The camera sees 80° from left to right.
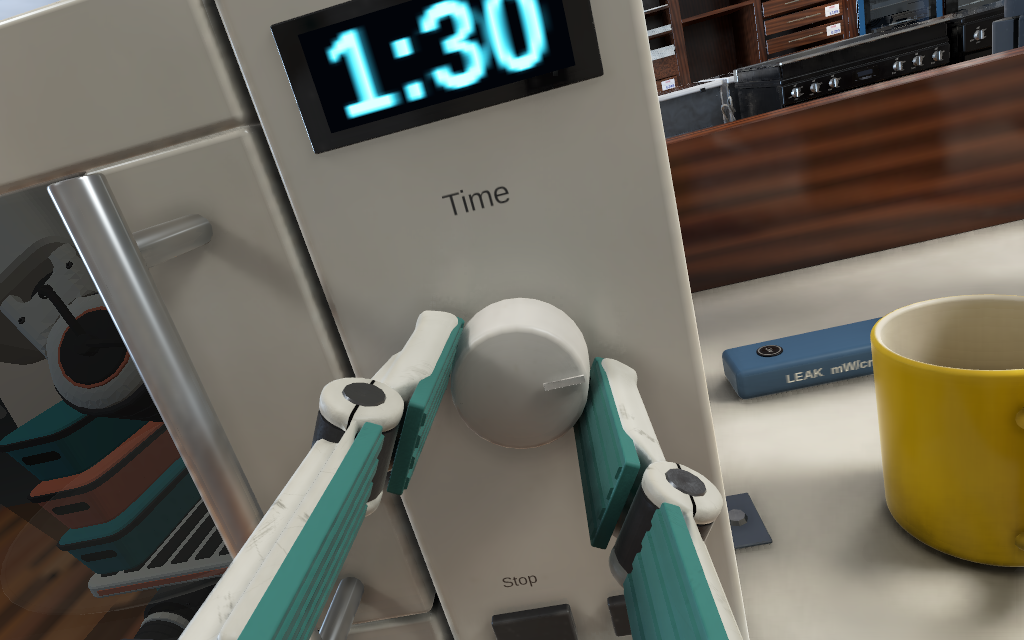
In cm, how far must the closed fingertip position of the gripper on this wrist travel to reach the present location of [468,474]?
5.1

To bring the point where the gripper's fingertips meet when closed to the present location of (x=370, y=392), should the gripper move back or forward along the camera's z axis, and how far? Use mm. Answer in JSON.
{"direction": "back", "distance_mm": 46}

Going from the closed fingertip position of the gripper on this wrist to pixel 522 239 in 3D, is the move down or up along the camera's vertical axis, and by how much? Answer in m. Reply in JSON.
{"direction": "up", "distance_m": 0.046}

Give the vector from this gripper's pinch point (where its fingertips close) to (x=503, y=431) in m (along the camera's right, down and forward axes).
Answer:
(-0.004, 0.010, 0.006)

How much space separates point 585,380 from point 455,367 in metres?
0.037

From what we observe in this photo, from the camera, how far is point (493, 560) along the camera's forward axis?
22.0 centimetres

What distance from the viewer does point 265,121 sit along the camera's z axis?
17.2cm

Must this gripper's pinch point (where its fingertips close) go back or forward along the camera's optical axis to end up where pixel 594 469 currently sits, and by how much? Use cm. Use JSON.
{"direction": "back", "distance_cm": 2.0}

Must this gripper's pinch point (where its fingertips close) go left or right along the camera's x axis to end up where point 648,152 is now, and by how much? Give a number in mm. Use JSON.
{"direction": "right", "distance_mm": 36}

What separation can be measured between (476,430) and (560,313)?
0.042 m

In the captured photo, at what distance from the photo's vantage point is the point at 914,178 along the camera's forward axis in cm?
60.1

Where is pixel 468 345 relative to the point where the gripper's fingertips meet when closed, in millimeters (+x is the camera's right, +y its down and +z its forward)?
(-14, -15, -2)

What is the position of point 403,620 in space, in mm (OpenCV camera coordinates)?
(-42, 115, 233)

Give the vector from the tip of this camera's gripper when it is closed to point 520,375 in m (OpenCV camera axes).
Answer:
(0.001, -0.007, -0.001)

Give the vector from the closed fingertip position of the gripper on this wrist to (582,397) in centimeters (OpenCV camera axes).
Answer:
(1.8, 0.0, 0.1)

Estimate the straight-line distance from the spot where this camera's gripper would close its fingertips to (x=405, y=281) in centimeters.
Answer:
5.0

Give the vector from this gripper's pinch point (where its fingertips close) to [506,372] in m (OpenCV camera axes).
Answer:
(-0.003, -0.008, -0.001)

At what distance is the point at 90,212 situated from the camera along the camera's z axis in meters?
0.139

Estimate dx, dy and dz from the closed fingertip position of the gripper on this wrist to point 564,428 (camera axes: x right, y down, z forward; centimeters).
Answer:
(1.4, 0.9, 0.4)

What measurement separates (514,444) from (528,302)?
0.042 meters
